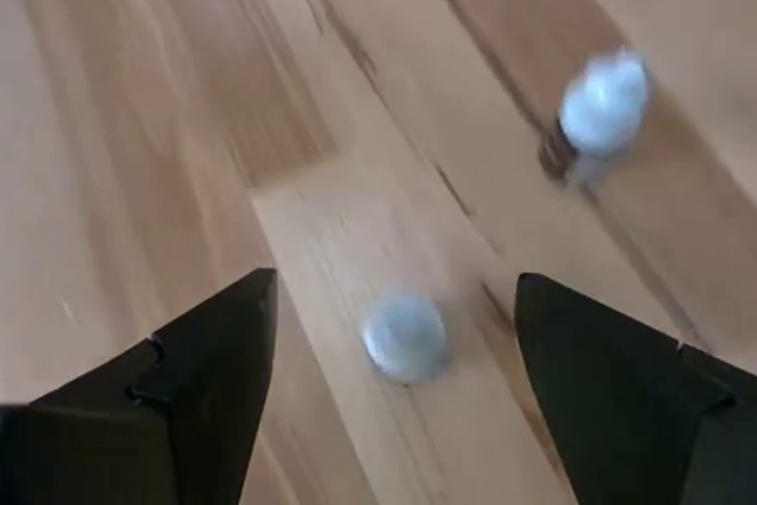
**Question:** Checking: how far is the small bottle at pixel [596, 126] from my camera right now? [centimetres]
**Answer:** 13.3 centimetres

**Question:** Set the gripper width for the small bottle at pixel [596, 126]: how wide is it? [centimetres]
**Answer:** 1.9 centimetres

